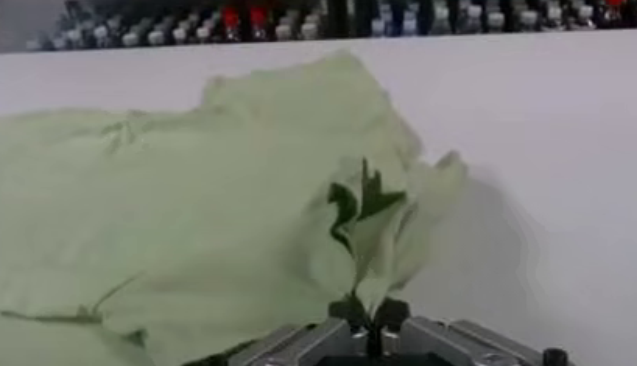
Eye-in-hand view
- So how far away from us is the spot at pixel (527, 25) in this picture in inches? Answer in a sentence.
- The camera is 50.1 inches from the spot at pixel (527, 25).
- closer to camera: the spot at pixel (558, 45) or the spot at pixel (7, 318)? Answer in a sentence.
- Pretty sure it's the spot at pixel (7, 318).
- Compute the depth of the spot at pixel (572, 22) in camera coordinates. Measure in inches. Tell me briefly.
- 49.6 inches, roughly.
